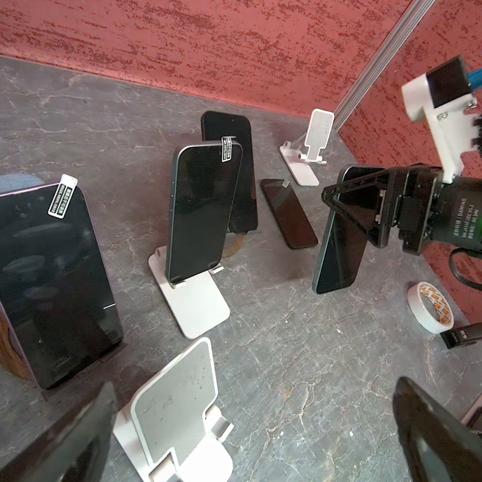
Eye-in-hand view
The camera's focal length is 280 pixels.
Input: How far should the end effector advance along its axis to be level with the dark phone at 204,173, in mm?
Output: approx. 189mm
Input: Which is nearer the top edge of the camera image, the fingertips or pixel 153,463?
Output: the fingertips
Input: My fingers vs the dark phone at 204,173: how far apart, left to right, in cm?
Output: 4.3cm to the left
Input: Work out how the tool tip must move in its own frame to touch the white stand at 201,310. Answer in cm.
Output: 6.2cm to the left, 14.3cm down, 20.7cm forward
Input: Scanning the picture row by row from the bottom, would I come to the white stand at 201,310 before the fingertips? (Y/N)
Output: N
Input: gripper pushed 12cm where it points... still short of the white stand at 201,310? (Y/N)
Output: Y
